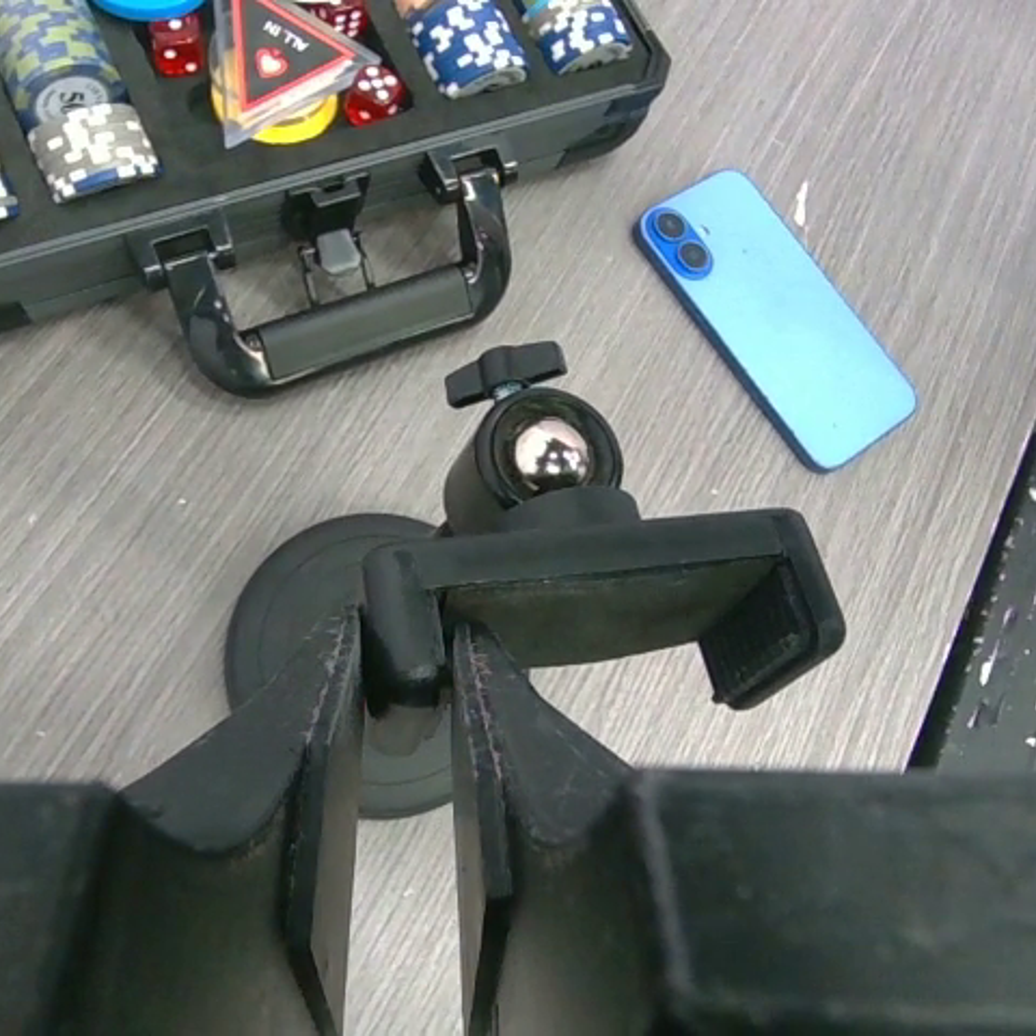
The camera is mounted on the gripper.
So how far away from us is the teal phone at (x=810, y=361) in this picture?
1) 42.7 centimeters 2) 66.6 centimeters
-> 1
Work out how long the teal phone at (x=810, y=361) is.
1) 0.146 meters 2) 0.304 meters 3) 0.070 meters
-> 1
